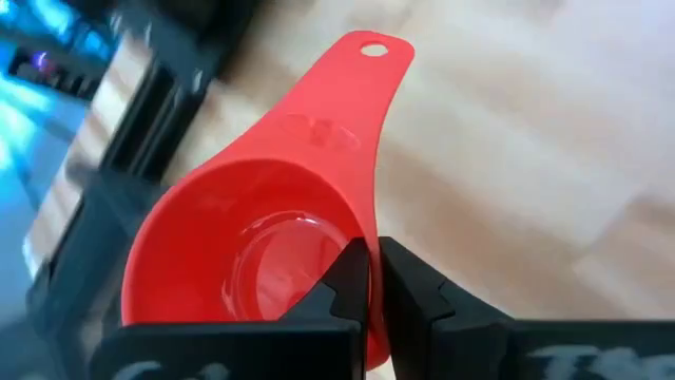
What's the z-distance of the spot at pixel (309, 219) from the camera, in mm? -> Close to 129 millimetres.
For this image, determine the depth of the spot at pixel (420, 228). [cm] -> Roughly 19.6 centimetres.
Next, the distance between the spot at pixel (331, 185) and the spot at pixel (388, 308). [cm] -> Best guess: 4.4 centimetres.
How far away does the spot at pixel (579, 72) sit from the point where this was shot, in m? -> Estimated at 0.164 metres.
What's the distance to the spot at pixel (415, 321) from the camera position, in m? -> I'd say 0.066 metres.
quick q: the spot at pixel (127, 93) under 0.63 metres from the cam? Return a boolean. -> true
